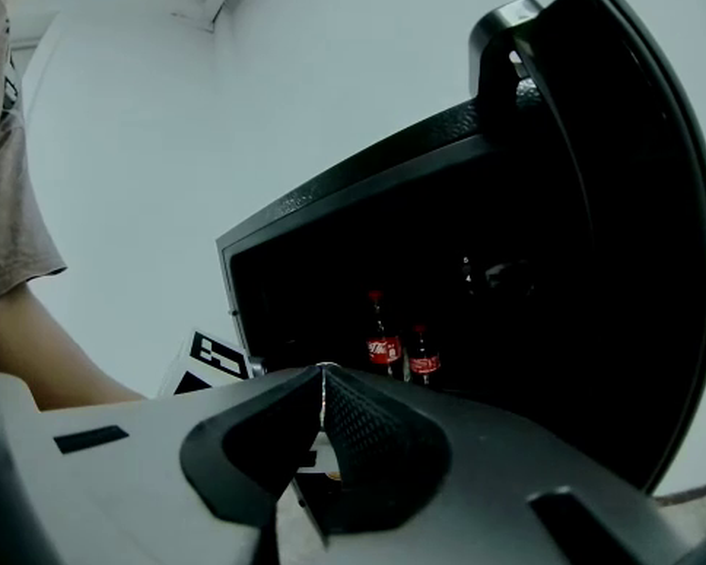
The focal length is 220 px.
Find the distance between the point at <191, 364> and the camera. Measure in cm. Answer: approximately 12.7 centimeters
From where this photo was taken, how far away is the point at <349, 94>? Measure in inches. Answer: approximately 19.9 inches
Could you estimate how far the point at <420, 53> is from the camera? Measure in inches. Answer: approximately 14.8 inches
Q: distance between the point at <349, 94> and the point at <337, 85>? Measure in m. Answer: approximately 0.063 meters
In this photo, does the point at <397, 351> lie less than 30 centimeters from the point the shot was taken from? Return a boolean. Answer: false
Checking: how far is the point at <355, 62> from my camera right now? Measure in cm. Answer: approximately 46.5 centimeters
